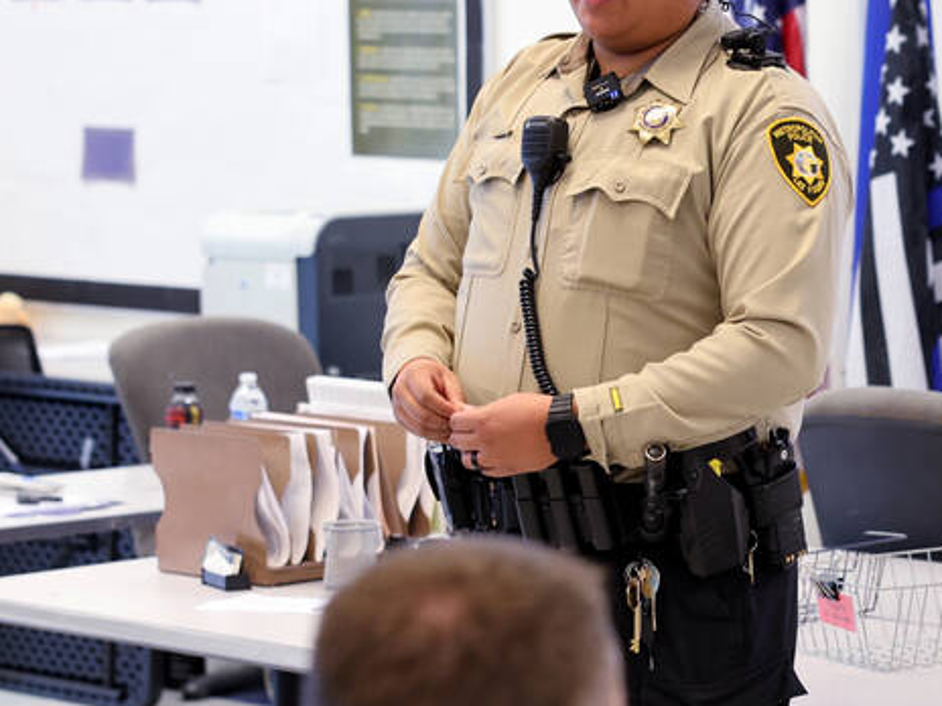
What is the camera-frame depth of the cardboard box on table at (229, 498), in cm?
439.8
